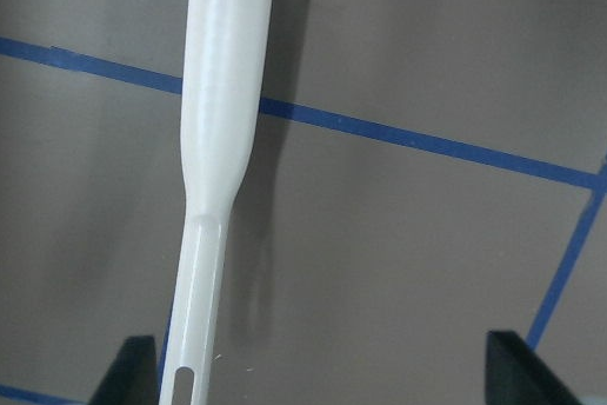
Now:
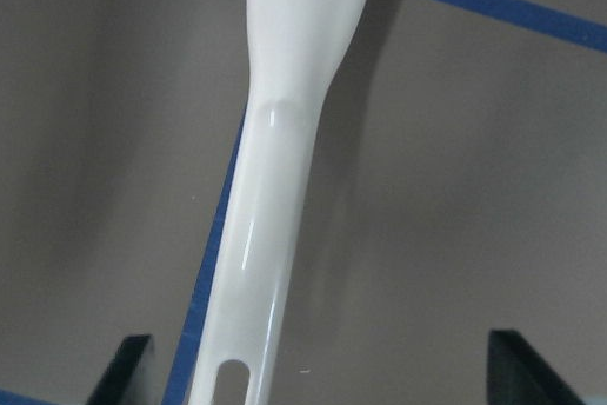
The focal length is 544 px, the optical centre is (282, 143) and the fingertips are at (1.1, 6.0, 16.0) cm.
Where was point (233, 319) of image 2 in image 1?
[182, 343]
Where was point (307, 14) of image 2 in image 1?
[216, 162]
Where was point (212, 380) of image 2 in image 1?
[172, 379]
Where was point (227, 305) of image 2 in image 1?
[178, 335]
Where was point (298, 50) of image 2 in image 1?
[212, 183]
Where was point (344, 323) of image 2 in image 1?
[273, 334]
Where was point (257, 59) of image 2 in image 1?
[188, 188]
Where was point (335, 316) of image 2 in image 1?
[267, 329]
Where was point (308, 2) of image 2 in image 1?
[216, 155]
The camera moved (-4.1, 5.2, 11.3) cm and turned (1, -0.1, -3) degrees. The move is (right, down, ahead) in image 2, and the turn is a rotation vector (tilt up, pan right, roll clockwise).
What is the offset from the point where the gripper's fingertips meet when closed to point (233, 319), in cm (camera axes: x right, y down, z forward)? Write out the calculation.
Same point in image 1: (182, 343)
Lens distortion: small
With the camera's turn undone = (182, 343) rotated by (-1, 0.1, 3) degrees = (172, 348)
Parallax in x = 172 - 233 = -61 px
Pixels from centre = 172 - 282 = -110 px
Depth = (focal length * move right - pixels from centre * move ahead) / parallax = (544 * (-4.1) - (-110) * 11.3) / (-61) = (-2230.4 - (-1243)) / (-61) = -987.4 / (-61) = 16.2 cm
Right of the camera = (x - centre x) * depth / focal length = (233 - 282) * 16.2 / 544 = -1.5 cm
Down from the camera = (y - centre y) * depth / focal length = (319 - 143) * 16.2 / 544 = 5.2 cm
Offset = (right, down, depth) - fingertips = (-1.5, 5.2, 16.2) - (1.1, 6.0, 16.0) = (-2.6, -0.8, 0.2) cm
Between the fingers? maybe
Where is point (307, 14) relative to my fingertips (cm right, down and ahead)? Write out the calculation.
Same point in image 1: (216, 162)
Lens distortion: small
With the camera's turn undone = (216, 162) rotated by (-1, 0.1, 3) degrees = (216, 168)
Parallax in y = 168 - 14 = 154 px
Pixels from centre = 168 - 143 = 25 px
Depth = (focal length * move down - pixels from centre * move ahead) / parallax = (544 * 5.2 - 25 * 11.3) / 154 = (2828.8 - 282.5) / 154 = 2546.3 / 154 = 16.5 cm
Right of the camera = (x - centre x) * depth / focal length = (307 - 282) * 16.5 / 544 = 0.8 cm
Down from the camera = (y - centre y) * depth / focal length = (14 - 143) * 16.5 / 544 = -3.9 cm
Offset = (right, down, depth) - fingertips = (0.8, -3.9, 16.5) - (1.1, 6.0, 16.0) = (-0.3, -9.9, 0.5) cm
Between the fingers? no
